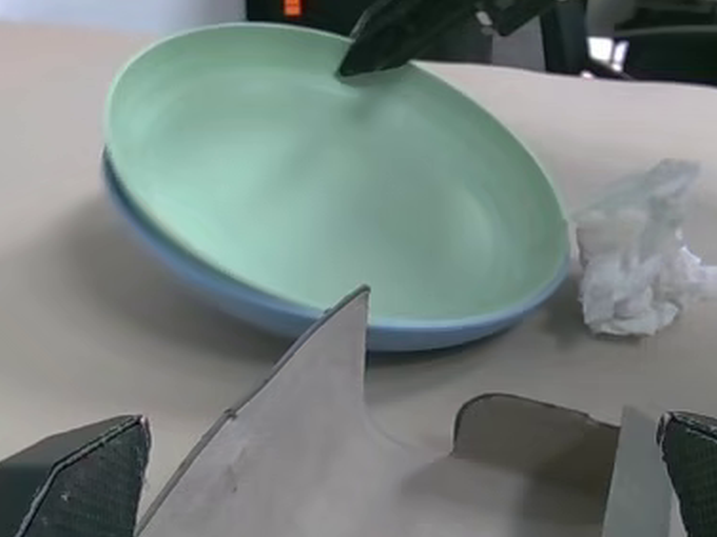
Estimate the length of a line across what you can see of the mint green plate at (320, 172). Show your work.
Physical size ≈ 18.0 cm
Opposite edges: (110, 92), (568, 268)
Size in the image = sqrt((568 - 110)^2 + (268 - 92)^2) = 491 px
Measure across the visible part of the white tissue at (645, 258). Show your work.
Physical size ≈ 5.9 cm
Opposite edges: (626, 180), (663, 328)
Size in the image = sqrt((663 - 626)^2 + (328 - 180)^2) = 153 px
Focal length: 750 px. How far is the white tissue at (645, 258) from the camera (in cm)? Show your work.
Depth = focal length * physical size / size in the image = 750 * 5.9 / 153 = 28.9 cm
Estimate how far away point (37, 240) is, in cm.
35.0
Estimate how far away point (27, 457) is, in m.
0.08
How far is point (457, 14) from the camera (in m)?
0.33
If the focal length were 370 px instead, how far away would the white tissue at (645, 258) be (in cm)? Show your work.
Depth = focal length * physical size / size in the image = 370 * 5.9 / 153 = 14.3 cm
